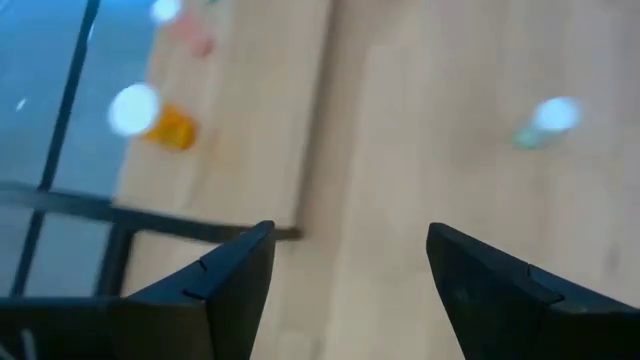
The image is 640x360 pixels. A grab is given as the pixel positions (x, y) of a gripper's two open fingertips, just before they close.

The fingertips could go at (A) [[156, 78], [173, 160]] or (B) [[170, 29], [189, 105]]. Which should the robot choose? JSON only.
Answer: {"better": "A", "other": "slips"}

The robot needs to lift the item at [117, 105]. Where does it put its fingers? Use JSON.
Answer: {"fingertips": [[140, 152], [174, 90]]}

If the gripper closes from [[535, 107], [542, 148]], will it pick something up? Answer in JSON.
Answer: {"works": true}

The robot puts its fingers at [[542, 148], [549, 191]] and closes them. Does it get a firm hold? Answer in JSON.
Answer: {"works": false, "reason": "misses"}

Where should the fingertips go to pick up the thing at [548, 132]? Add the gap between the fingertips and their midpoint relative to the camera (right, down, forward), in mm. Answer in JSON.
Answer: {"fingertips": [[520, 107], [561, 149]], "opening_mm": 49, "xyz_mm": [190, -48, 280]}

